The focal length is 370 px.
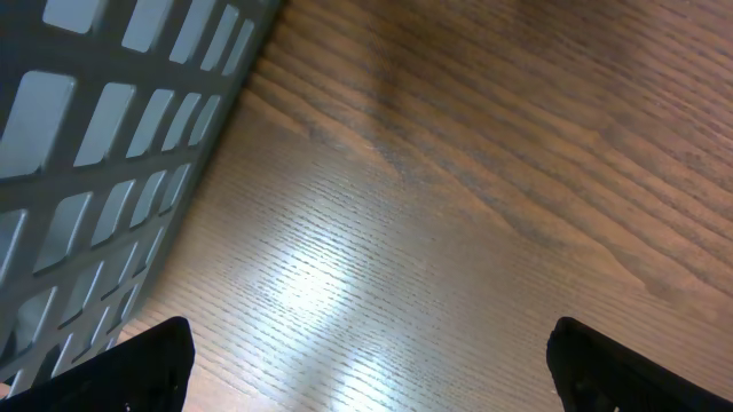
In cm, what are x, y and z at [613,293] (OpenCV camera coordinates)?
(14.7, 5.2, 22.2)

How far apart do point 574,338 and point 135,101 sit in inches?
5.33

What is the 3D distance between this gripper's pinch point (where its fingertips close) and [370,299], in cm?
14.3

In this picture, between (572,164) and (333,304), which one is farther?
(333,304)

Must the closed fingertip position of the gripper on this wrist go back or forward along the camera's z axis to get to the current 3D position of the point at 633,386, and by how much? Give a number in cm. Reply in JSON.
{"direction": "back", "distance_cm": 3.0}

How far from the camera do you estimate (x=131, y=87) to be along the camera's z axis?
4.21 inches

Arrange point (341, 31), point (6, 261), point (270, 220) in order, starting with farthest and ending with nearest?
point (270, 220) → point (341, 31) → point (6, 261)

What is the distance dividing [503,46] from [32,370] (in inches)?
10.08

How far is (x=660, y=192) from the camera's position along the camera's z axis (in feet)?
0.687

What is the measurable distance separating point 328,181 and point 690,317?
23.2cm

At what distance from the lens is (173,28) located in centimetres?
11.1

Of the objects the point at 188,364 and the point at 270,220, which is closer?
the point at 188,364

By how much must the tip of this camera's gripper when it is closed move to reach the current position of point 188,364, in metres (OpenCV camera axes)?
(-0.046, 0.007, 0.000)

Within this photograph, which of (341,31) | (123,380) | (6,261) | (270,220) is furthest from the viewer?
(270,220)

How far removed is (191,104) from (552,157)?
0.187 m

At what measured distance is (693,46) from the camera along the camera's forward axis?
0.195 m

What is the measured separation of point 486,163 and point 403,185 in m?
0.049

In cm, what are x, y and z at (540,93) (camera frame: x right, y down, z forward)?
(9.5, -6.3, 20.6)

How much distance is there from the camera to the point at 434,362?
240 mm

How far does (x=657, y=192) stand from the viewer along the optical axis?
0.209 meters

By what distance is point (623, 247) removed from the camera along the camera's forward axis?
21.7 cm

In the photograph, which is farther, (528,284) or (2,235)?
(528,284)

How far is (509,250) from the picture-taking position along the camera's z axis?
223 mm

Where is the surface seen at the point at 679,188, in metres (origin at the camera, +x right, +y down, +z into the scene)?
(0.176, -0.011, 0.208)

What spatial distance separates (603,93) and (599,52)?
0.86 inches

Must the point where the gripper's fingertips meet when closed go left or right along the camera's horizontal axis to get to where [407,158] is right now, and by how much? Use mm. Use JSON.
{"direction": "right", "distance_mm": 23}

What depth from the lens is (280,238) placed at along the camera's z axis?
233 millimetres
